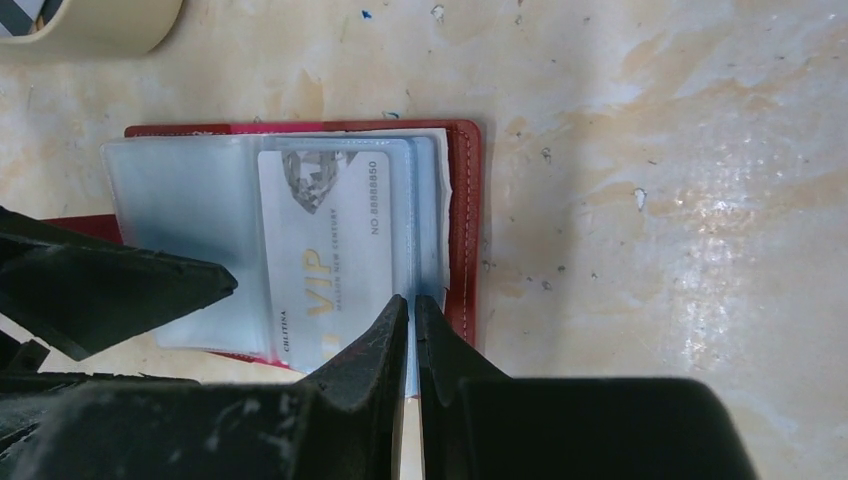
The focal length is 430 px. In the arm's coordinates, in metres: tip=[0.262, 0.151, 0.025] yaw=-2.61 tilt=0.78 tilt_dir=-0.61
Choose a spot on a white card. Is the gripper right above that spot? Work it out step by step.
White card: pixel (325, 240)
Where the gripper would land: (425, 292)
Error right in the picture ≈ -0.034 m
Error up in the picture ≈ 0.020 m
Picture right, in the arm's axes = (cos(yaw), sin(yaw)) = (cos(-2.61), sin(-2.61)) = (-0.862, -0.507)
Picture up, in the arm's axes = (-sin(yaw), cos(yaw)) = (0.507, -0.862)
Move = error right · picture right + error up · picture up = -0.034 · (-0.862, -0.507) + 0.020 · (0.507, -0.862) = (0.039, 0.000) m
Goal = tip + move = (0.262, 0.151) + (0.039, 0.000) = (0.301, 0.151) m
Length of the move = √(0.039² + 0.000²) = 0.039 m
Lined up (within 0.02 m)? 0.039 ≥ 0.02, so no
